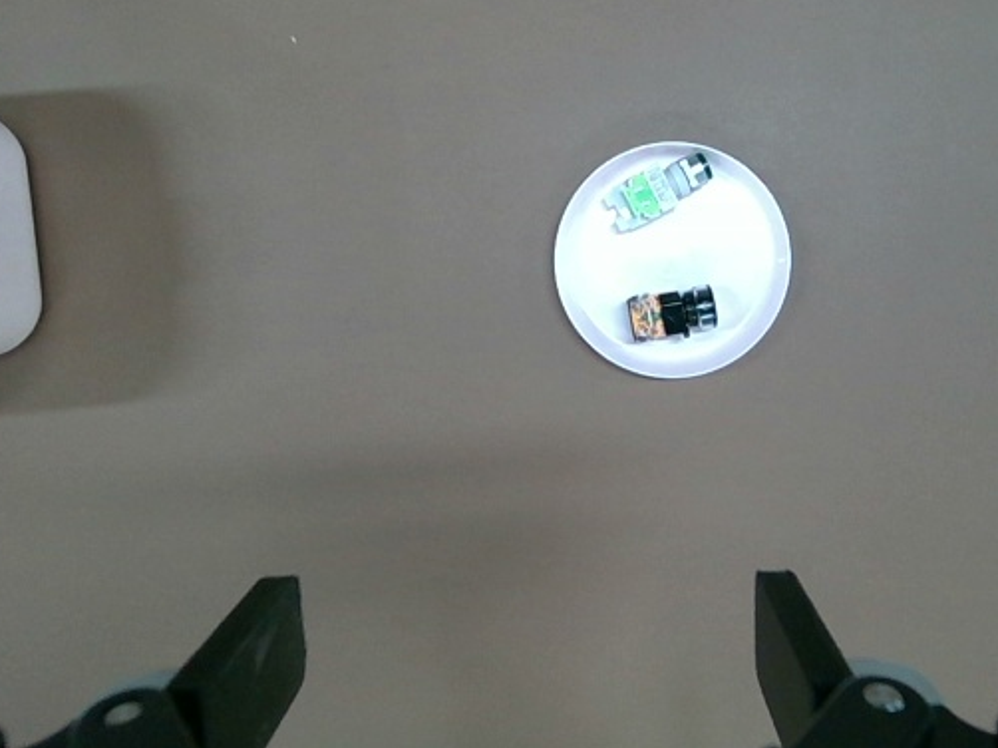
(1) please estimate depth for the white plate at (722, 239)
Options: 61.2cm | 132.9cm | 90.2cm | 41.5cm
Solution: 61.2cm
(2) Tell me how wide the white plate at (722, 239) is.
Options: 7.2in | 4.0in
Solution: 7.2in
